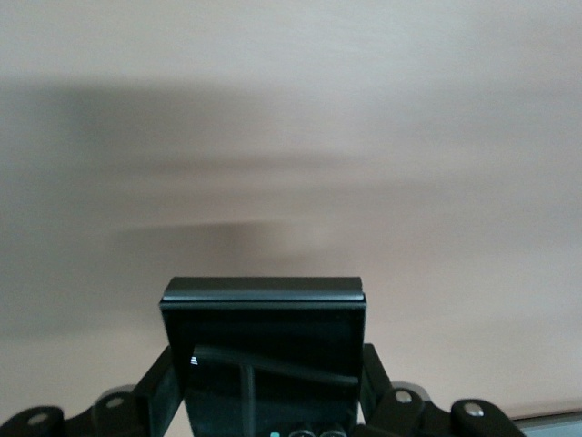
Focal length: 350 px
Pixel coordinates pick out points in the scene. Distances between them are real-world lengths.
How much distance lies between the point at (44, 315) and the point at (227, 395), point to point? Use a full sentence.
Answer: The vector from the point at (44, 315) to the point at (227, 395) has a length of 15.0 centimeters.
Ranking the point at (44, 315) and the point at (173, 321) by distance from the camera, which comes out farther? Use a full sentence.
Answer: Given the point at (44, 315) and the point at (173, 321), the farther one from the lens is the point at (44, 315).
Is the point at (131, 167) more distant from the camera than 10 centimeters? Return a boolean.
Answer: true
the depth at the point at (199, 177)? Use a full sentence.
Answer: Relative to the camera, the point at (199, 177) sits at a depth of 20.1 centimeters.
